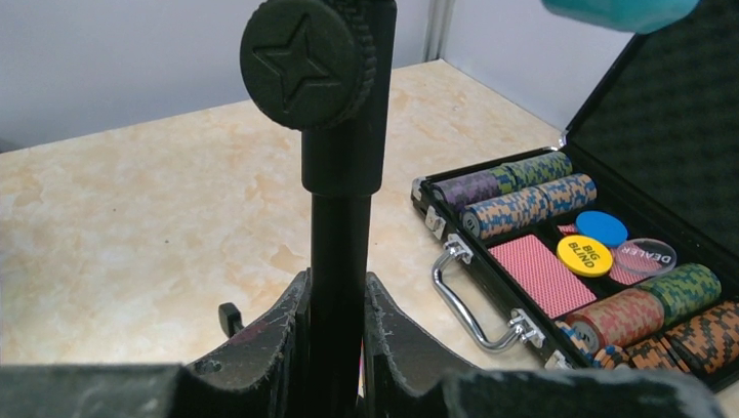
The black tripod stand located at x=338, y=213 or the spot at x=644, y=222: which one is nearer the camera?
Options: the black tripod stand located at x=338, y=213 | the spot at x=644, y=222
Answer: the black tripod stand located at x=338, y=213
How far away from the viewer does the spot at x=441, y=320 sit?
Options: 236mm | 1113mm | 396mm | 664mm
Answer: 396mm
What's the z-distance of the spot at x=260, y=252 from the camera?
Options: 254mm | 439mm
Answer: 439mm
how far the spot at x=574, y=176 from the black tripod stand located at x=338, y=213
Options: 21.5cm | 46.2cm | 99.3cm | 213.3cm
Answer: 46.2cm
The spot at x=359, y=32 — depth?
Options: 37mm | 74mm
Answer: 74mm
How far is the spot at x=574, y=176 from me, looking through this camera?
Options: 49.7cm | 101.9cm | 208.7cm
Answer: 49.7cm
